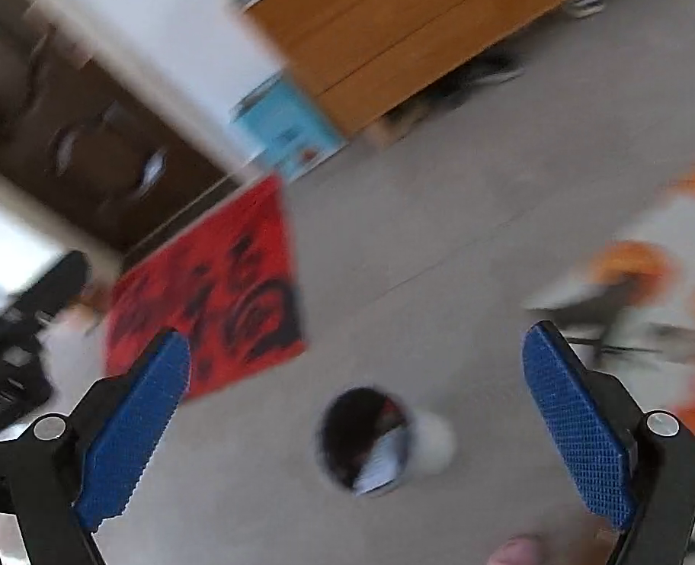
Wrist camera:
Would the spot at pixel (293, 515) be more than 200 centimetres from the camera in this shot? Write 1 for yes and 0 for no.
0
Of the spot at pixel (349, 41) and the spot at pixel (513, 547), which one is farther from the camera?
spot at pixel (349, 41)
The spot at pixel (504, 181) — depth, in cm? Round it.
123
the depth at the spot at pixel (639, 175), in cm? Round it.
100
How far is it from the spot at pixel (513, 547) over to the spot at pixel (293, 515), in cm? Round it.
58
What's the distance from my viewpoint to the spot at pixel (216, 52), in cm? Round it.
136
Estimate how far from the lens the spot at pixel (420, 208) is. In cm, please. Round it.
135
